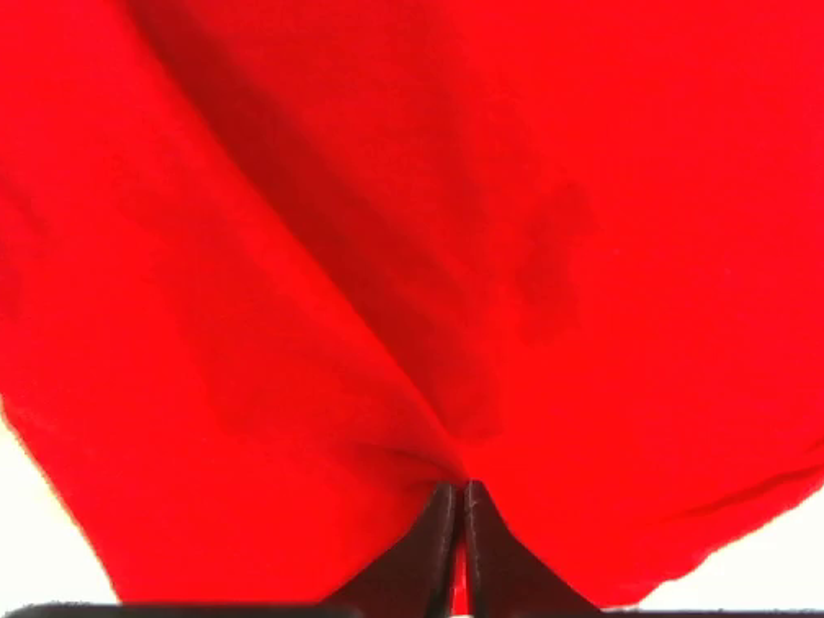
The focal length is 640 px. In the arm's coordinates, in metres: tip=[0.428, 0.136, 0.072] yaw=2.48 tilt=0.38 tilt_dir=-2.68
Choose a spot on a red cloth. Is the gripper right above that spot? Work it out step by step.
Red cloth: pixel (290, 265)
Where the gripper would land: (429, 374)
Gap right in the picture ~ -0.037 m
Gap up in the picture ~ 0.037 m
Picture right, in the arm's axes = (cos(yaw), sin(yaw)) = (cos(2.48), sin(2.48)) = (-0.789, 0.614)
Picture up, in the arm's axes = (-sin(yaw), cos(yaw)) = (-0.614, -0.789)
Move = gap right * picture right + gap up * picture up = -0.037 * (-0.789, 0.614) + 0.037 * (-0.614, -0.789) = (0.006, -0.052) m
Target = tip + move = (0.428, 0.136) + (0.006, -0.052) = (0.434, 0.084) m
Length of the move = sqrt(0.006**2 + (-0.052)**2) = 0.052 m
Lined up (within 0.02 m)? 0.052 >= 0.02, so no
